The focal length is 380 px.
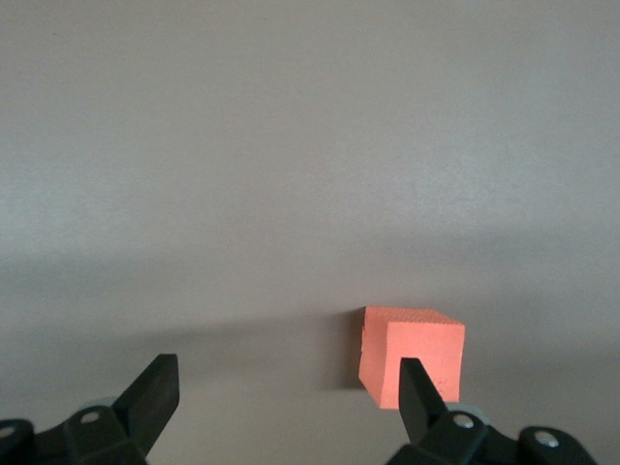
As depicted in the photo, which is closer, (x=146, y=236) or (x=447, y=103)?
(x=146, y=236)

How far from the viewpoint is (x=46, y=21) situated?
0.283m

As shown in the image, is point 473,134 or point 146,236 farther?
point 473,134

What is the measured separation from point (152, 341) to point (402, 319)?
19.6 centimetres

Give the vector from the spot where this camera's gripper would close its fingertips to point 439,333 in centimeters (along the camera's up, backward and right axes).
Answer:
(-0.6, -10.0, 10.0)

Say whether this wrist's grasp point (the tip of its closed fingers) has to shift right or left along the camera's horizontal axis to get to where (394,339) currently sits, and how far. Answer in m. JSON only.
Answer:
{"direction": "right", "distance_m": 0.067}

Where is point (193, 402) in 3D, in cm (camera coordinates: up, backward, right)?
(-13.4, -30.3, -9.7)

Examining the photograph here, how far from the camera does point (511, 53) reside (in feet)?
1.081

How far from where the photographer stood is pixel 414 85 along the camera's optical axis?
319 millimetres

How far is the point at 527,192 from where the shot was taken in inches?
13.17

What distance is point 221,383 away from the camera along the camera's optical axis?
1.001 ft

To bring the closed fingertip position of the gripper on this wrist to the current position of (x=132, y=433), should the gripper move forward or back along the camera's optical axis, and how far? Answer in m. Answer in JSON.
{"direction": "back", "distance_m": 0.050}

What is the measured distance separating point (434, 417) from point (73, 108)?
1.052 feet

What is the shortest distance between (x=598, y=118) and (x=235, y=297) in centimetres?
36.3

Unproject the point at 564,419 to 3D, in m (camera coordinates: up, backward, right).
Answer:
(-0.169, -0.343, 0.232)

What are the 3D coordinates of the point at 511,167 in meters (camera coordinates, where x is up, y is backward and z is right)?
(0.062, -0.332, 0.176)

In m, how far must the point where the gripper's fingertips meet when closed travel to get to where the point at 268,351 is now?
0.151

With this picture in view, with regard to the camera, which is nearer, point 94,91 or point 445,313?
point 94,91

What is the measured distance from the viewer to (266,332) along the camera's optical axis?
0.309 m

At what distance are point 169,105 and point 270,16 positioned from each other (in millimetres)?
109

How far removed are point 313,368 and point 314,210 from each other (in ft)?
0.433

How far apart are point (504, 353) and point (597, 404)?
107 millimetres

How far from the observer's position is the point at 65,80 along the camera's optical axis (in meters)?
0.285

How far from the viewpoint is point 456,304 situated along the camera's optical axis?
1.077ft

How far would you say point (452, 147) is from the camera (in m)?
0.325
